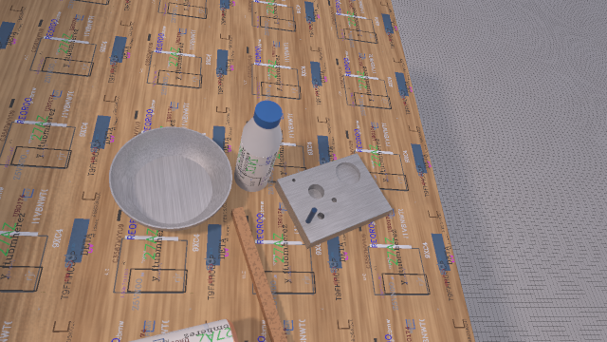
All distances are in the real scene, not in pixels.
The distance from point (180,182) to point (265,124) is 15.7 cm.
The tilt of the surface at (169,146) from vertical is 42°.
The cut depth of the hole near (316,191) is 1.3 cm.
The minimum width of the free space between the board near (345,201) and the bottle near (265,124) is 1.0 cm.
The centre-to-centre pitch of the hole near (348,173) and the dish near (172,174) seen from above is 23.2 cm.
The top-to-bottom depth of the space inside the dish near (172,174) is 3.4 cm.
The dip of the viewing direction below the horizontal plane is 55°.
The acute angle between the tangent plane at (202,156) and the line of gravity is 43°.
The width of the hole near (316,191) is 2.2 cm.
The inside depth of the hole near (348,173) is 0.7 cm.
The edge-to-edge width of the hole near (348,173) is 3.6 cm.
